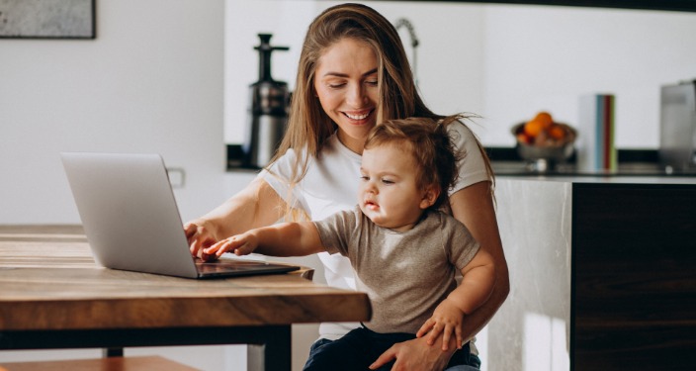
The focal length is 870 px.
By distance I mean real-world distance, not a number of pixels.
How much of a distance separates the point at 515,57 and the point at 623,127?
2.16ft

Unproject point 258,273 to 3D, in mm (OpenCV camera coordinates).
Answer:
(-130, 128, 1257)

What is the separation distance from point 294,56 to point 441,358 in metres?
2.31

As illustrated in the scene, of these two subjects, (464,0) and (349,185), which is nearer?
(349,185)

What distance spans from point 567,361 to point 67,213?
1657 mm

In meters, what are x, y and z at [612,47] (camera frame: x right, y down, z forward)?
(1.32, -0.69, 4.33)

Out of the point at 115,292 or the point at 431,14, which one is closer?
the point at 115,292

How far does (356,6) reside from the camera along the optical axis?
1787 mm

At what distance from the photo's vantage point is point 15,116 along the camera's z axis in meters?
2.82

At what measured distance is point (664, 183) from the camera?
85.2 inches

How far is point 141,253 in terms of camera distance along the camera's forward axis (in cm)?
125

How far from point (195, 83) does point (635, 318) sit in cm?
158

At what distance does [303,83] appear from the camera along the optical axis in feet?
6.07

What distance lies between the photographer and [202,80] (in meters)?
2.91

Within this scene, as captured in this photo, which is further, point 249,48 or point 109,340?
point 249,48

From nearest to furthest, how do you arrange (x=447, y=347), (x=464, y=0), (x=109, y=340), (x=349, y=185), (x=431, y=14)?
(x=109, y=340) < (x=447, y=347) < (x=349, y=185) < (x=464, y=0) < (x=431, y=14)

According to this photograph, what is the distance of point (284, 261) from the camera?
2654 mm

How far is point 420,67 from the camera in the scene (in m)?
4.35

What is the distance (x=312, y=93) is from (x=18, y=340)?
0.98 meters

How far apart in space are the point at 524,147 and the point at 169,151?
1.56 m

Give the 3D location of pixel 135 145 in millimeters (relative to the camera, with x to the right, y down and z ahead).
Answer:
(-702, -131, 2871)

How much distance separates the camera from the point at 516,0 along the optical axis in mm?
3422

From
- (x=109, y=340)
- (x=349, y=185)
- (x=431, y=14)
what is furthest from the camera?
(x=431, y=14)
